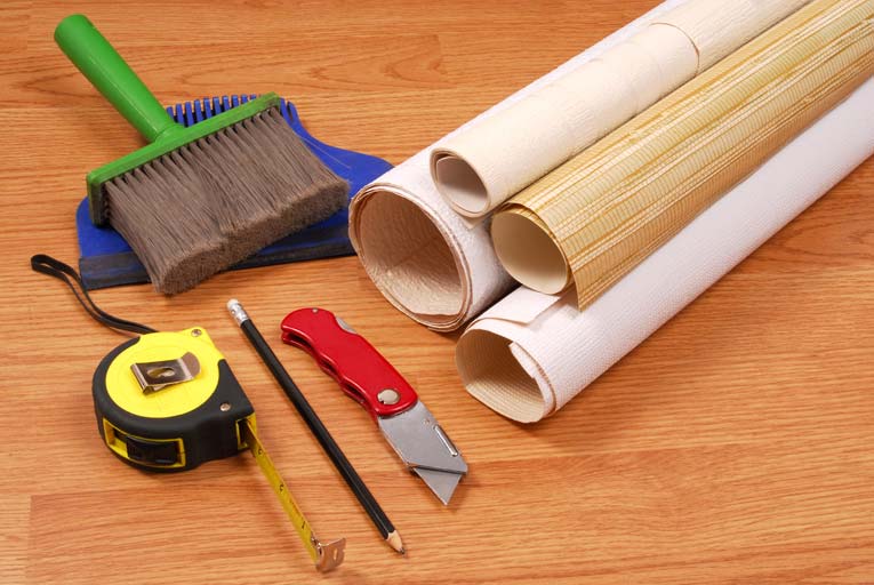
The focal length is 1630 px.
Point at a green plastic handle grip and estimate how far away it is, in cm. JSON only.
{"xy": [113, 77], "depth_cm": 97.7}
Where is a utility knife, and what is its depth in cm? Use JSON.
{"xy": [381, 397], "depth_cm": 86.7}
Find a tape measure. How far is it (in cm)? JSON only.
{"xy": [177, 405], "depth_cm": 83.0}
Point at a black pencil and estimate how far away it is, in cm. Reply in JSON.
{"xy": [317, 429], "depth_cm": 85.7}
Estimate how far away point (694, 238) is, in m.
0.91
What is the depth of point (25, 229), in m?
0.96
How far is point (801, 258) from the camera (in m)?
0.97
